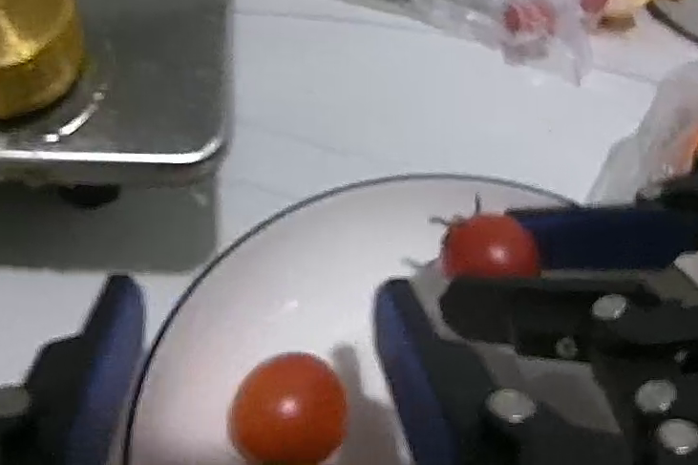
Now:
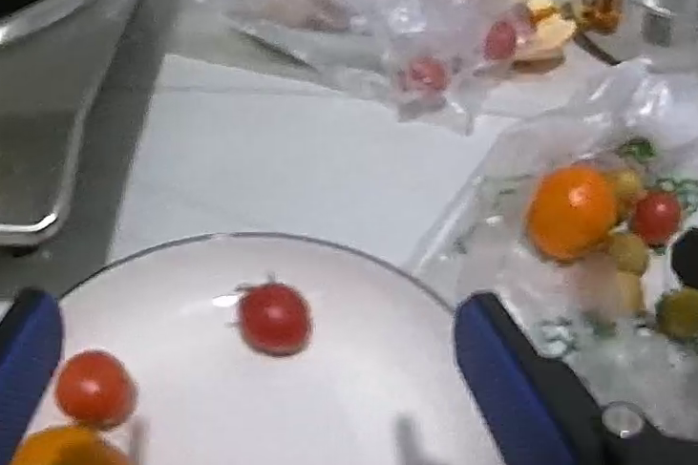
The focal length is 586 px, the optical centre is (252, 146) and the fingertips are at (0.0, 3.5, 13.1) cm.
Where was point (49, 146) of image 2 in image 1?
[184, 42]
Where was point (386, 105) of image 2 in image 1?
[489, 46]
